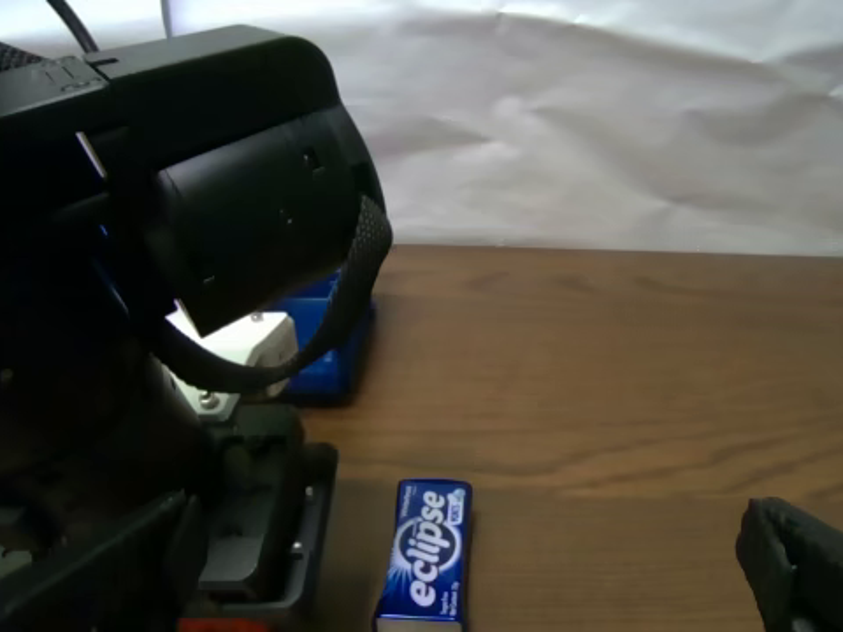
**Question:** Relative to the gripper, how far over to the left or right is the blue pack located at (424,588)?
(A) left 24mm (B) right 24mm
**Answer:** (A) left 24mm

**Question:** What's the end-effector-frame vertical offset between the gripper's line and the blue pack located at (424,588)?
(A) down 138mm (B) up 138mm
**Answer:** (A) down 138mm

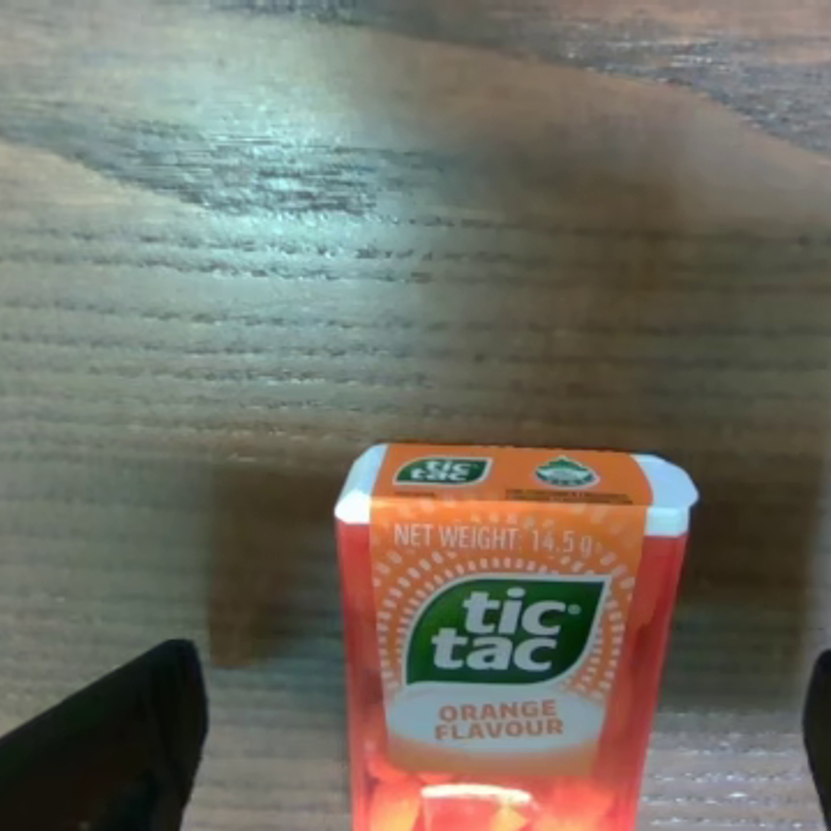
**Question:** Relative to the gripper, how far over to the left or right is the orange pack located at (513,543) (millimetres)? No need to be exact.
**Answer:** right 3mm

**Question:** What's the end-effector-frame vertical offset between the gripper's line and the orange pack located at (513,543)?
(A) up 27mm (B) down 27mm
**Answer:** (A) up 27mm

